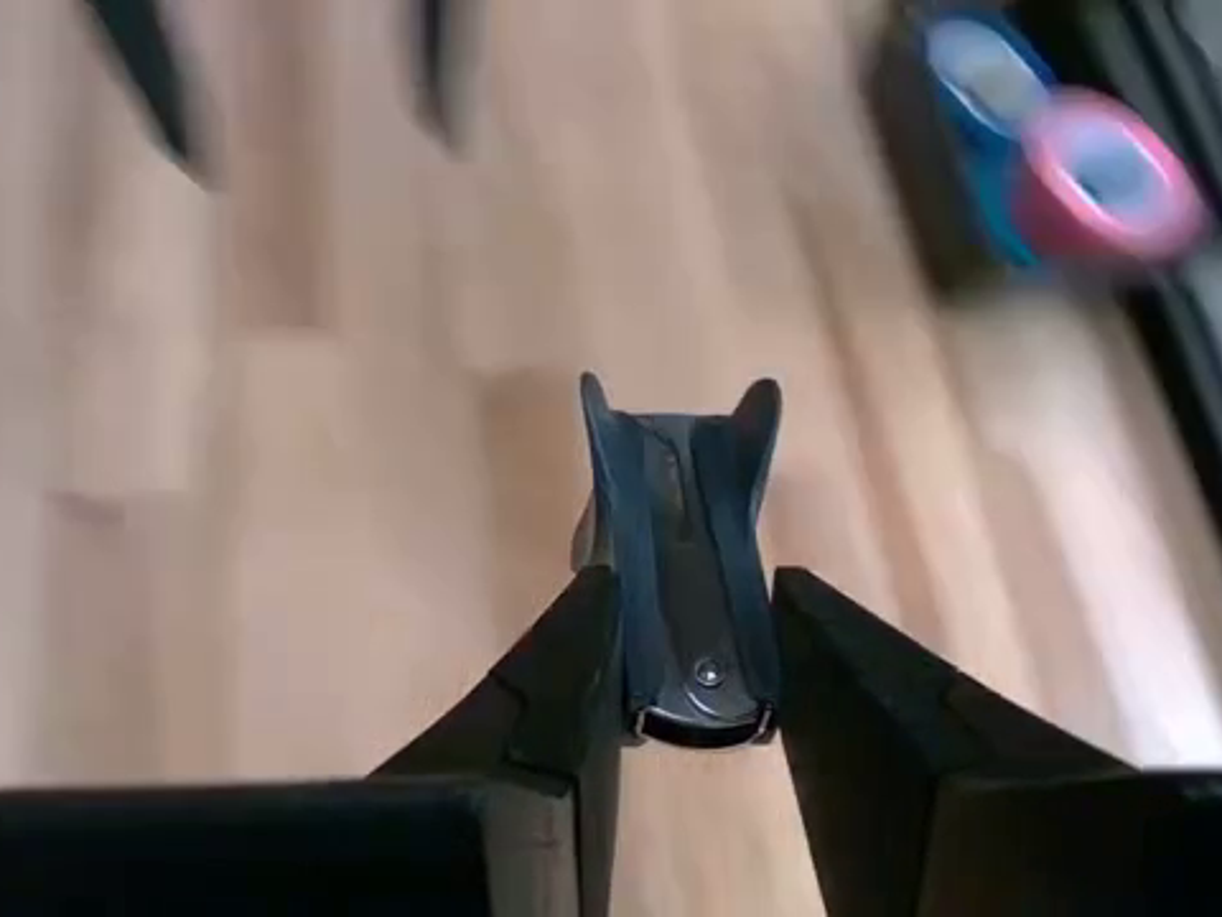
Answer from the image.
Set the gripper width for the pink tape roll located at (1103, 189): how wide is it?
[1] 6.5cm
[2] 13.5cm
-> 1
